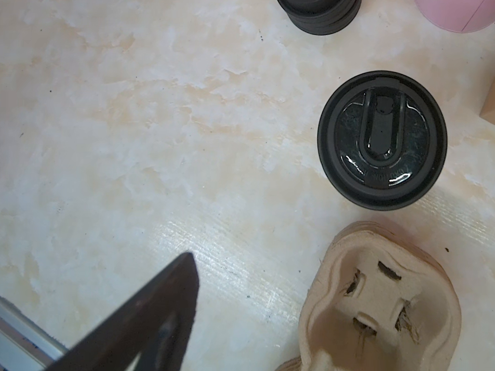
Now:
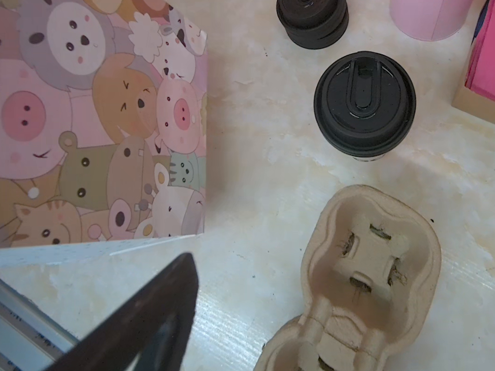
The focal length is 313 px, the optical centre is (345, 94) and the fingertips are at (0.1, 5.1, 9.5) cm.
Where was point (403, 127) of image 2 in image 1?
[428, 177]
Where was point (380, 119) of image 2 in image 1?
[401, 172]
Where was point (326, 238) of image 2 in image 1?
[328, 291]
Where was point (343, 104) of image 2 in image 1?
[354, 147]
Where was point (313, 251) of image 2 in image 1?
[313, 305]
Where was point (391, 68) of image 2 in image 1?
[418, 99]
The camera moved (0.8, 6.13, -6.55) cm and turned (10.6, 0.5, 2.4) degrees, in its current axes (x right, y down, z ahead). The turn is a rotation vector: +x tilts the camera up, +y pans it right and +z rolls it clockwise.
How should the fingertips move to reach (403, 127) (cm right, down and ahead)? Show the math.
In image 1: (428, 177)
Lens distortion: small
Corrected for the turn = (428, 177) rotated by (-10.6, -0.5, -2.4) degrees = (436, 239)
Parallax in y = 239 - 127 = 112 px
Pixels from centre = 239 - 94 = 145 px
Depth = (focal length * move down - pixels from centre * move ahead) / parallax = (313 * 6.13 - 145 * (-6.55)) / 112 = (1918.69 - (-949.75)) / 112 = 2868.44 / 112 = 25.6 cm
Right of the camera: about 4.7 cm
Down from the camera: about 2.5 cm
Offset = (right, down, depth) - fingertips = (4.7, 2.5, 25.6) - (0.1, 5.1, 9.5) = (4.6, -2.6, 16.1) cm
Would closing now pinch that exact spot? no
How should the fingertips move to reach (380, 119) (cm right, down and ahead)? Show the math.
In image 1: (401, 172)
Lens distortion: small
Corrected for the turn = (401, 172) rotated by (-10.6, -0.5, -2.4) degrees = (406, 234)
Parallax in y = 234 - 119 = 115 px
Pixels from centre = 234 - 94 = 140 px
Depth = (focal length * move down - pixels from centre * move ahead) / parallax = (313 * 6.13 - 140 * (-6.55)) / 115 = (1918.69 - (-917)) / 115 = 2835.69 / 115 = 24.7 cm
Right of the camera: about 2.8 cm
Down from the camera: about 1.8 cm
Offset = (right, down, depth) - fingertips = (2.8, 1.8, 24.7) - (0.1, 5.1, 9.5) = (2.7, -3.3, 15.2) cm
Would closing now pinch that exact spot? no
